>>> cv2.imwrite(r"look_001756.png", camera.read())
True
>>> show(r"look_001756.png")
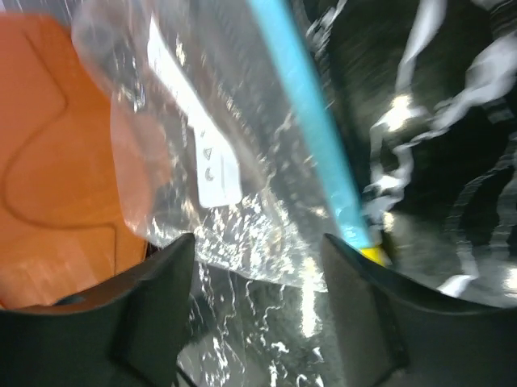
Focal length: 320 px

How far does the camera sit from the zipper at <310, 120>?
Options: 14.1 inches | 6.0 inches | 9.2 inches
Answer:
6.0 inches
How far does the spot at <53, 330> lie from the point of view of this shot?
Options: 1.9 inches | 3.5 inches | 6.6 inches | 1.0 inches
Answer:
1.9 inches
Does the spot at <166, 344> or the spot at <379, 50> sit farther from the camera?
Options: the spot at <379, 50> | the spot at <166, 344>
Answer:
the spot at <379, 50>
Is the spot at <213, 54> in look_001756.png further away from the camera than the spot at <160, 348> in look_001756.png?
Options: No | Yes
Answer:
Yes
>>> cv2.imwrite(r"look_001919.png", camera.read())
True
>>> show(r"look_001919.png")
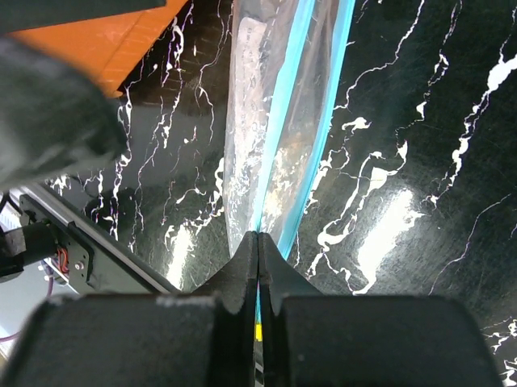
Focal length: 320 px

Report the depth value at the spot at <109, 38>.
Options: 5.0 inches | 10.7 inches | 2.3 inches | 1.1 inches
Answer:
10.7 inches
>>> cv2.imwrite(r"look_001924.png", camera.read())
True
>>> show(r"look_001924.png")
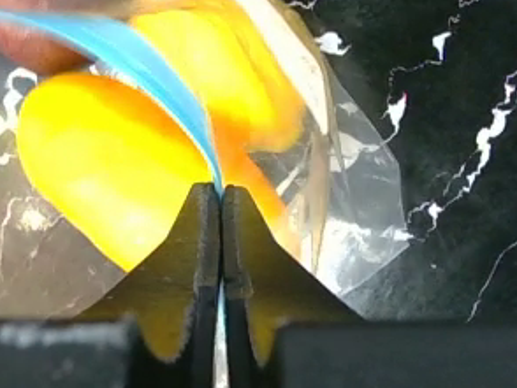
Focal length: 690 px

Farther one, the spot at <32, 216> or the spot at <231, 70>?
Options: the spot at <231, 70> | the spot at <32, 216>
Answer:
the spot at <32, 216>
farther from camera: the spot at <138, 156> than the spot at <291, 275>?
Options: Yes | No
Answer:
Yes
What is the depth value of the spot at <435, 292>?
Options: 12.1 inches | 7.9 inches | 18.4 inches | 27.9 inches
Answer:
12.1 inches
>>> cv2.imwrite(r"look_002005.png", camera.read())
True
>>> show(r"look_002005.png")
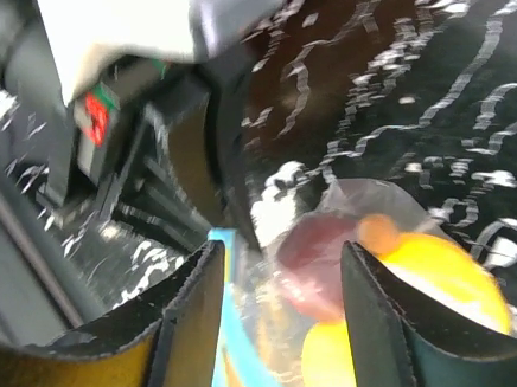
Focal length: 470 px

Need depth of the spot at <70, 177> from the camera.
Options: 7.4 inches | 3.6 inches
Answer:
7.4 inches
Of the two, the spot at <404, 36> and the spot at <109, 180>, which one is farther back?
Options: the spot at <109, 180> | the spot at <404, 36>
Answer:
the spot at <404, 36>
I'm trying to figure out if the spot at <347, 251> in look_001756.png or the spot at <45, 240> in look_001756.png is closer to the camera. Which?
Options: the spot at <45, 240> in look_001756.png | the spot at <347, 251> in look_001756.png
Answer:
the spot at <347, 251> in look_001756.png
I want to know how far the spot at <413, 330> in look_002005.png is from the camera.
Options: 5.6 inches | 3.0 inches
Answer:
3.0 inches
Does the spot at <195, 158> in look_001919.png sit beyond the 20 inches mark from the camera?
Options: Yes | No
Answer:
No
